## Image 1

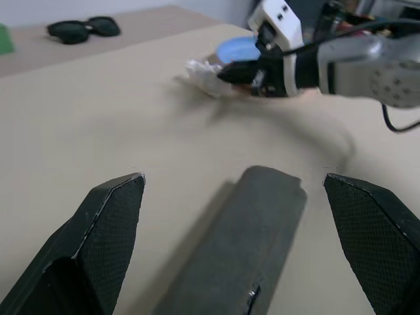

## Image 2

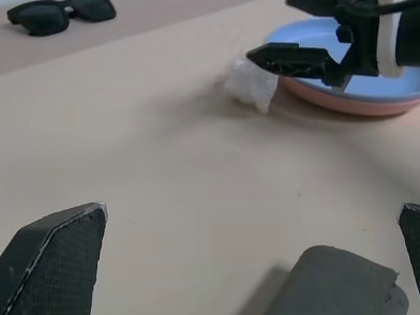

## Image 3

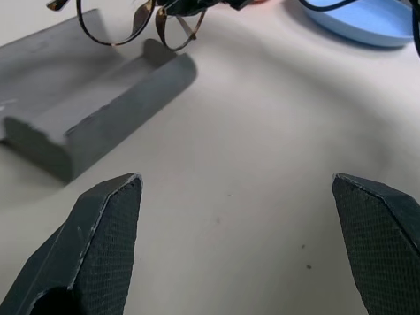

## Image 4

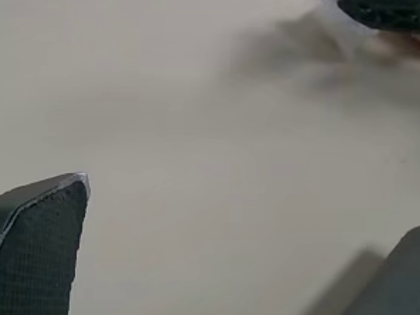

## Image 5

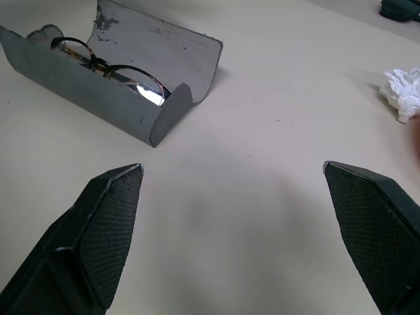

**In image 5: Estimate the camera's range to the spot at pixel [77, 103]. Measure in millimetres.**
Around 215 mm

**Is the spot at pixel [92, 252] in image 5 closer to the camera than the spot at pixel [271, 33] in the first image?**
Yes

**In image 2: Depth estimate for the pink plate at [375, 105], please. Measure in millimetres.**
Around 391 mm

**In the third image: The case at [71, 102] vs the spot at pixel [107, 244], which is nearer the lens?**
The spot at pixel [107, 244]

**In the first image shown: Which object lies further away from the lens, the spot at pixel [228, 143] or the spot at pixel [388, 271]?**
The spot at pixel [228, 143]

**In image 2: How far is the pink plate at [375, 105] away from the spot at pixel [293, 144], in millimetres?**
Around 92 mm

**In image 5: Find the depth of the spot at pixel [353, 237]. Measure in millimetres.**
Around 80 mm

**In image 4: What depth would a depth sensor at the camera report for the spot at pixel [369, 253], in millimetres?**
Around 262 mm

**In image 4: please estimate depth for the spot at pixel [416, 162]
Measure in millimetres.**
Around 315 mm

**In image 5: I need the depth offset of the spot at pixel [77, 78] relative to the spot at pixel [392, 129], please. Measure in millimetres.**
Around -45 mm

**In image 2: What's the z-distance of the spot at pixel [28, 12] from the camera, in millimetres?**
Around 527 mm

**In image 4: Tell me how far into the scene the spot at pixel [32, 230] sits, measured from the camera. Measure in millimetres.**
Around 80 mm

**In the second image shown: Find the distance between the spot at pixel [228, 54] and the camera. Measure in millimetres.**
Around 512 mm

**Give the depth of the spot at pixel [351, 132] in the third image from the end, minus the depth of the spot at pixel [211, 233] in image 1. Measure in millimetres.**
131 mm

